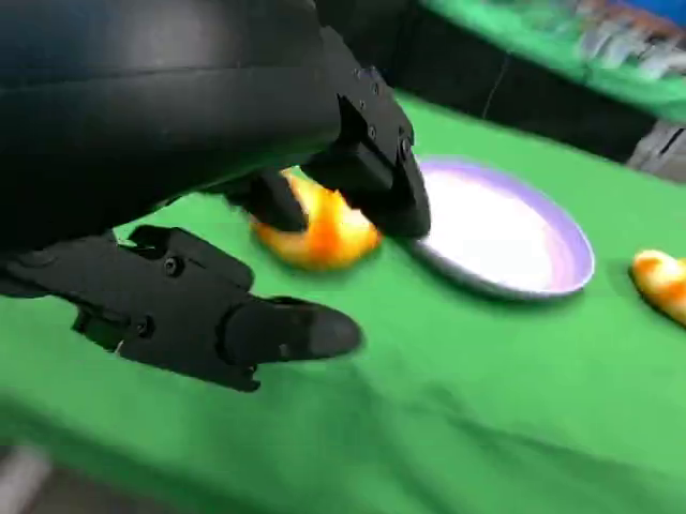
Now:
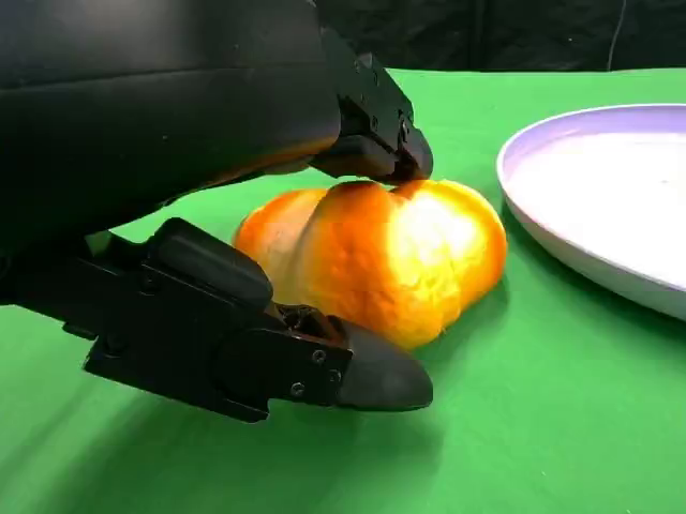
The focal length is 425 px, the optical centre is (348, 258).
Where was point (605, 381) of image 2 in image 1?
[414, 294]
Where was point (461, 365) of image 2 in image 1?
[358, 279]
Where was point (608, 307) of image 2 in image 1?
[425, 266]
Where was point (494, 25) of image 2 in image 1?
[418, 44]
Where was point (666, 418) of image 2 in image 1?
[431, 308]
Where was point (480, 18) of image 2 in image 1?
[409, 35]
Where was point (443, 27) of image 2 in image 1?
[379, 31]
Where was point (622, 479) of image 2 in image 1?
[409, 323]
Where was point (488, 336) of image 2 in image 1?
[372, 270]
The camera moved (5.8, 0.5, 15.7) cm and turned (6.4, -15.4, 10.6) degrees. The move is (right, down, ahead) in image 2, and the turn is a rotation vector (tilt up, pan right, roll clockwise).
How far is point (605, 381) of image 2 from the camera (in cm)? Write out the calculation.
Match in image 1: (414, 294)
Lens distortion: small
With the camera's turn undone = (414, 294) rotated by (-6.4, 15.4, -10.6) degrees = (552, 322)
Shift in y = 322 − 381 = -59 px
Pixels from centre = 322 − 258 = 64 px
Depth = (focal length × move down − pixels from centre × move ahead) / shift = (425 × 0.5 − 64 × 15.7) / (-59) = (212.5 − 1004.8) / (-59) = -792.3 / (-59) = 13.4 cm
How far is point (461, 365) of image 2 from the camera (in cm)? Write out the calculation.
Match in image 1: (358, 279)
Lens distortion: small
With the camera's turn undone = (358, 279) rotated by (-6.4, 15.4, -10.6) degrees = (485, 316)
Shift in y = 316 − 365 = -49 px
Pixels from centre = 316 − 258 = 58 px
Depth = (focal length × move down − pixels from centre × move ahead) / shift = (425 × 0.5 − 58 × 15.7) / (-49) = (212.5 − 910.6) / (-49) = -698.1 / (-49) = 14.2 cm
